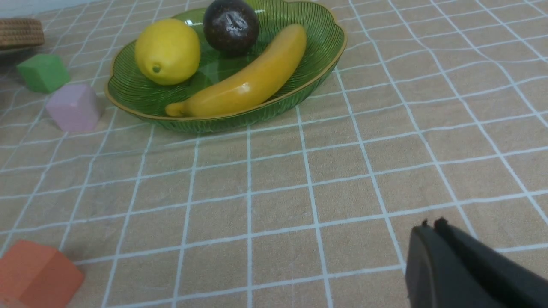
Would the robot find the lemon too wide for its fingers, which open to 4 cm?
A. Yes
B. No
A. Yes

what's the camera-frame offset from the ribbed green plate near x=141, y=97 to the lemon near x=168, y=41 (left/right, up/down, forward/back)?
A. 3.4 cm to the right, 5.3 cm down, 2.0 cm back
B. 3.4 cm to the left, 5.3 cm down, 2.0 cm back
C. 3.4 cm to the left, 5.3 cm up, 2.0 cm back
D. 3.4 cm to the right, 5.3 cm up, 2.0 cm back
D. 3.4 cm to the right, 5.3 cm up, 2.0 cm back

